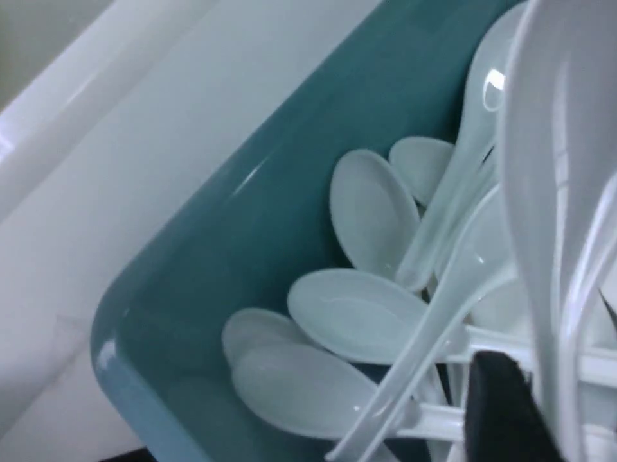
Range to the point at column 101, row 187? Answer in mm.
about 260 mm
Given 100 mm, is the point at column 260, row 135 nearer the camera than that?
no
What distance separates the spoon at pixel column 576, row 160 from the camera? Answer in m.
about 0.122 m
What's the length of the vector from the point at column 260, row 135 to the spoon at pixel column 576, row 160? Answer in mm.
about 140 mm
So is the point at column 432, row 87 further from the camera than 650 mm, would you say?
no
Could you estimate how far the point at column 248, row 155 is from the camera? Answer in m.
about 0.237 m
